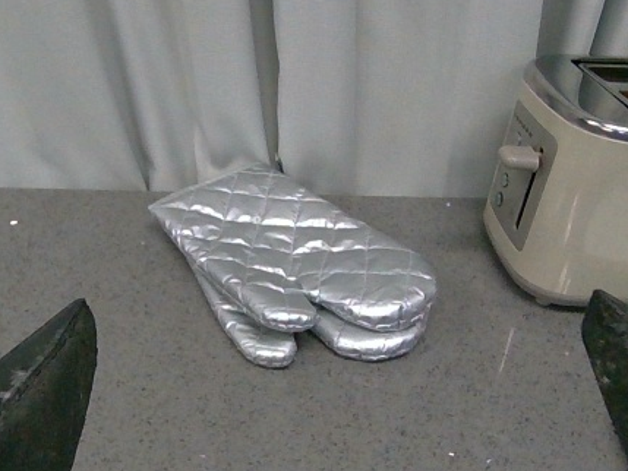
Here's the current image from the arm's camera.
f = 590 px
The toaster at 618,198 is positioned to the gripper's right.
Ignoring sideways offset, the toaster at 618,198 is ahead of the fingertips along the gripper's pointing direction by 0.312m.
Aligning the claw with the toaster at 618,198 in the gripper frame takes 0.254m right and 0.152m down.
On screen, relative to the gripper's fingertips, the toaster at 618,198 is higher.
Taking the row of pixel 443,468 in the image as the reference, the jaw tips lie above it.
